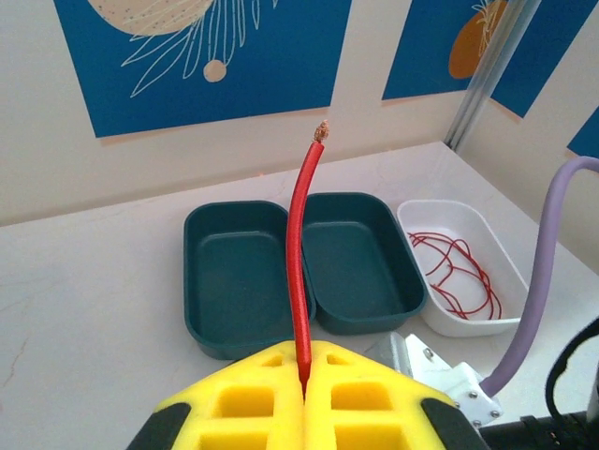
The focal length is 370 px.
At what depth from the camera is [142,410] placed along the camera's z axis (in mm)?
422

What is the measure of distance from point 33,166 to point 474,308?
707 millimetres

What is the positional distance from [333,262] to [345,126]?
319mm

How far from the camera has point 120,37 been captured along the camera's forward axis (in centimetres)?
47.9

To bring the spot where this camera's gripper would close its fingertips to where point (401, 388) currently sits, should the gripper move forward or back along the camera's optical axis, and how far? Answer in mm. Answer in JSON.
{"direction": "back", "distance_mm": 26}

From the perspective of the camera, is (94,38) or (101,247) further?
(101,247)

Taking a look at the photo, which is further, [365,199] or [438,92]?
[438,92]

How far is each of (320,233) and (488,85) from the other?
21.82 inches

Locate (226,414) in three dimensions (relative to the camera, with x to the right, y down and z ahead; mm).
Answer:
(-13, 34, 65)

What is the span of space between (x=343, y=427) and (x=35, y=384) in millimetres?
510

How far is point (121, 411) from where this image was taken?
1.373 feet

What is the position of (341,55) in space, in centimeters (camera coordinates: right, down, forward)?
(7.3, -29.8, 64.8)

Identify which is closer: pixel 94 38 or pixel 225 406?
pixel 225 406

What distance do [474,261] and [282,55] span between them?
478 mm

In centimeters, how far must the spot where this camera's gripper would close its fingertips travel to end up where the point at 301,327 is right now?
1.7

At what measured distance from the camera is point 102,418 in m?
0.41

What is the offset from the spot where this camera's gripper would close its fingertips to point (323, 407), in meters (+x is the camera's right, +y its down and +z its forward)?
(0.002, -0.004, -0.032)

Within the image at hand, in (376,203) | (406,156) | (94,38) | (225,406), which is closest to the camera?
(225,406)

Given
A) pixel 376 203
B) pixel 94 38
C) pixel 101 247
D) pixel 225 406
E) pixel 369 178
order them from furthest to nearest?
pixel 369 178 → pixel 376 203 → pixel 101 247 → pixel 94 38 → pixel 225 406

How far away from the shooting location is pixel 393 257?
1.969 feet

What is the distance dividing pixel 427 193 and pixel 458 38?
1.043ft

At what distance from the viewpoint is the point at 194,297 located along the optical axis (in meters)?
0.51

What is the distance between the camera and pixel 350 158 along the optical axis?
824mm

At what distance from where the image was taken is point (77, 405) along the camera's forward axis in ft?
1.37

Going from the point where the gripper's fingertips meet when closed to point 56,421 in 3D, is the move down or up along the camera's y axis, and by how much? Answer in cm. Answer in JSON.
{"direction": "down", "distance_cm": 18.3}

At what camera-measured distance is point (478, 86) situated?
2.785 ft

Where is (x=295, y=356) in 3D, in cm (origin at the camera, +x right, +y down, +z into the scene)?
(-0.1, 2.9, 8.2)
